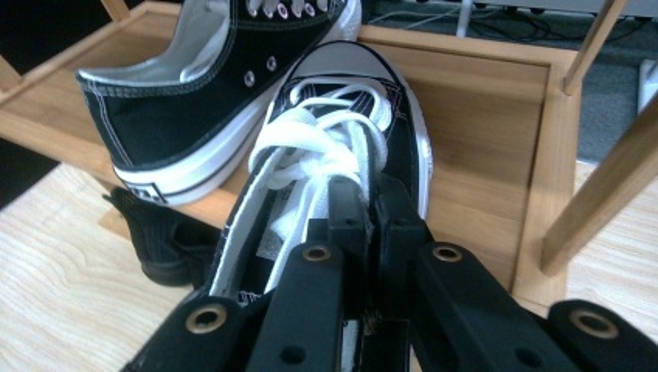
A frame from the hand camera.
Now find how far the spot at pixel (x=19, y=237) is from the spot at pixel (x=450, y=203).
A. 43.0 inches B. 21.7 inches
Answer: B
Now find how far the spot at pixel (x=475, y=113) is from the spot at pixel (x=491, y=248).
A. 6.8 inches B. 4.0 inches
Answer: B
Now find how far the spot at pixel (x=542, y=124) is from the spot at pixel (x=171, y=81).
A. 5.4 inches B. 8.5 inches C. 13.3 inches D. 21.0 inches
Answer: B
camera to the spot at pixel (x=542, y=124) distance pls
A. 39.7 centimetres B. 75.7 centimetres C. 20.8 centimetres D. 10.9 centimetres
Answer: C
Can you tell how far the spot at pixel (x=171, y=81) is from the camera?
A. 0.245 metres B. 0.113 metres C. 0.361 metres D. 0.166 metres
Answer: D
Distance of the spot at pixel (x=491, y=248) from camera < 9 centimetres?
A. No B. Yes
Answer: A
